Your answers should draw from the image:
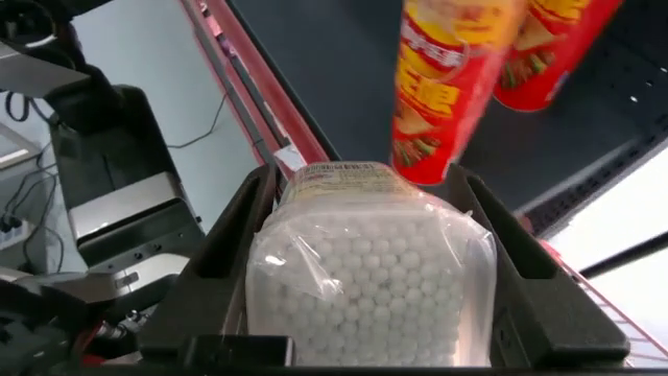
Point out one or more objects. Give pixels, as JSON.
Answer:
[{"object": "box", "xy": [364, 260]}]

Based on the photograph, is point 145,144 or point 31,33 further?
point 145,144

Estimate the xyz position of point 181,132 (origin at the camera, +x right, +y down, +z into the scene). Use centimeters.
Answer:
(-68.1, -25.9, 152.9)

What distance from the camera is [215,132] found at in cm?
151.7

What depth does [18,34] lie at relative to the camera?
36.1 cm

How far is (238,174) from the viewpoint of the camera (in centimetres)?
142.1

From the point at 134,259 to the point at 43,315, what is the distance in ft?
0.489

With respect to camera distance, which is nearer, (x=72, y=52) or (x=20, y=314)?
(x=20, y=314)

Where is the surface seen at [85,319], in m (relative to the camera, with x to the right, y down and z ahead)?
(-0.241, 0.127, 0.329)

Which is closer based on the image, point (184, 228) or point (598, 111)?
point (598, 111)

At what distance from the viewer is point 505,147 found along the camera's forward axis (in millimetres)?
344

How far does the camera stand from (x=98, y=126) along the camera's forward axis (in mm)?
488

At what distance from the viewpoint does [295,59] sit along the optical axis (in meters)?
0.432

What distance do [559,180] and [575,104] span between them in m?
0.100

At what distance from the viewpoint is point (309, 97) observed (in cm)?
39.9

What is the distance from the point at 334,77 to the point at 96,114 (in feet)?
1.112

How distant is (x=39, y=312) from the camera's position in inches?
10.84

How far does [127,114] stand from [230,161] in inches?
37.38
